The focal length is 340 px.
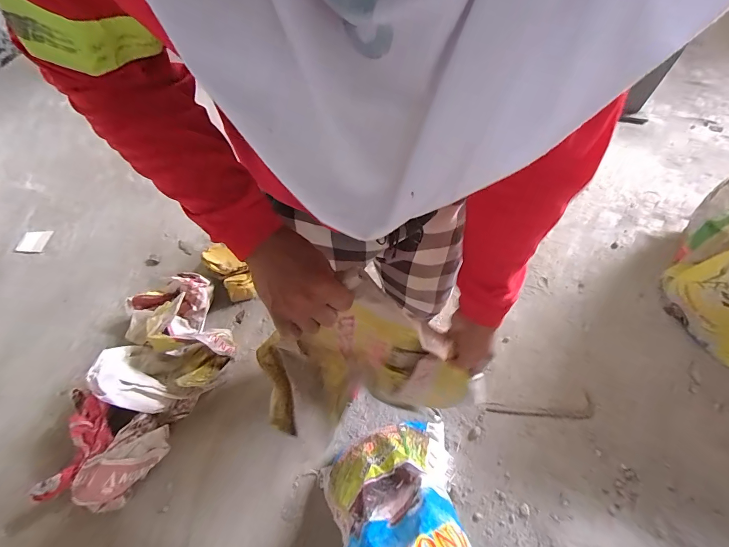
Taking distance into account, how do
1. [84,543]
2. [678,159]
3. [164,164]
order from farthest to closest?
[678,159], [84,543], [164,164]

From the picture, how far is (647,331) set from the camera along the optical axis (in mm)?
1165

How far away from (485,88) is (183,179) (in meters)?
0.274

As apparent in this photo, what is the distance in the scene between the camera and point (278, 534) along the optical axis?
93.1cm

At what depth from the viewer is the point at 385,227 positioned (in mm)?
243

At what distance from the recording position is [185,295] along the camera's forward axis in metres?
1.138

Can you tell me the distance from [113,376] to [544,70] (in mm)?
1215

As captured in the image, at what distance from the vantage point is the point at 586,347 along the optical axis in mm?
1167

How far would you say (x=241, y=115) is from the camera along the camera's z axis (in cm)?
18.6

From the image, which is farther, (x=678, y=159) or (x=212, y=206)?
(x=678, y=159)

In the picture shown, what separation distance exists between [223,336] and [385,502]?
0.649 meters

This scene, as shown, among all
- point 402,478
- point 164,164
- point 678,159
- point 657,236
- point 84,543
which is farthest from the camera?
point 678,159

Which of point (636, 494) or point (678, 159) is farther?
point (678, 159)

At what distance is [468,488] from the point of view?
953 millimetres

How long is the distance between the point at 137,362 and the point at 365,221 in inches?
43.81

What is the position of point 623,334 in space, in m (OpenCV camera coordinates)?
(0.891, 0.210, 1.173)

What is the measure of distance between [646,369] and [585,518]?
1.668 ft

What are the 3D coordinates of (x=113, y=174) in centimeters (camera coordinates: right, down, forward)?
(-113.6, -44.9, 154.7)

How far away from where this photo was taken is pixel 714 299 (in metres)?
1.030

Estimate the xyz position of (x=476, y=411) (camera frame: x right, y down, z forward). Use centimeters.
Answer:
(34.3, 42.5, 104.8)

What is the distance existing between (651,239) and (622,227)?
10.6 centimetres

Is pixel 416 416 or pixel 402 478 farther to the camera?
pixel 416 416

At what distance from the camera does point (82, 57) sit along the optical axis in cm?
25.8
